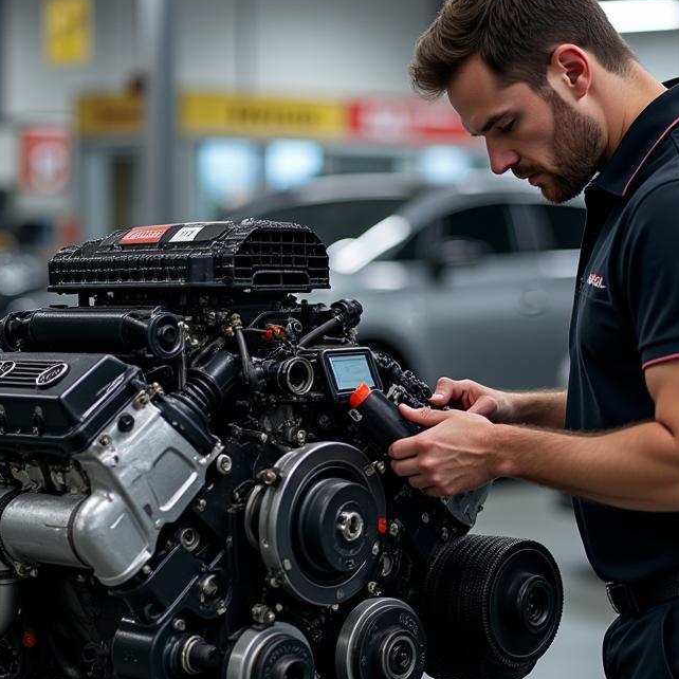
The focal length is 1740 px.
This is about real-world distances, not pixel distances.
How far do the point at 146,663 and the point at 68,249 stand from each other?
77 cm

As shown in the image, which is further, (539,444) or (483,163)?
(483,163)

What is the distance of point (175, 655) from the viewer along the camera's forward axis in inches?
91.0

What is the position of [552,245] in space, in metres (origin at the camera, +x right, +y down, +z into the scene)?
(1.27, -0.56, 10.37)

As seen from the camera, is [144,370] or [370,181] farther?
[370,181]

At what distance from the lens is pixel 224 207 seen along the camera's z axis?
16549 mm

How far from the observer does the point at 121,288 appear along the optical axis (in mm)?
2645

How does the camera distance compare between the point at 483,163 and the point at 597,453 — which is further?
the point at 483,163

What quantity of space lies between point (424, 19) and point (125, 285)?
2111 cm

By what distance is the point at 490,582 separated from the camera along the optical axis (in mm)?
2543

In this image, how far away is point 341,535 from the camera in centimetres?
238

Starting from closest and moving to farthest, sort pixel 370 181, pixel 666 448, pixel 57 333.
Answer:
pixel 666 448
pixel 57 333
pixel 370 181

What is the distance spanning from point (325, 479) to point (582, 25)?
718 mm

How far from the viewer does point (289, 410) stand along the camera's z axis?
2.51 meters

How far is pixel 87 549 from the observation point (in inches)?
89.6

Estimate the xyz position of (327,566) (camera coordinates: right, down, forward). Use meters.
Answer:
(-0.02, 0.31, 2.38)

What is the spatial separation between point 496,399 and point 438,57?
57cm

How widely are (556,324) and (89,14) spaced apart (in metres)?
10.3

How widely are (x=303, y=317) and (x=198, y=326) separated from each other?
180 mm

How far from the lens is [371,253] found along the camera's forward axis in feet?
31.9

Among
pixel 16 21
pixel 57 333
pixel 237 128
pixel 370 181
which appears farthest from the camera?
pixel 16 21

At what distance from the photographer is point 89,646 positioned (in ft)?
8.34

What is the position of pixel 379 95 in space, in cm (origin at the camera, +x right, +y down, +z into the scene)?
(51, -314, 2249)
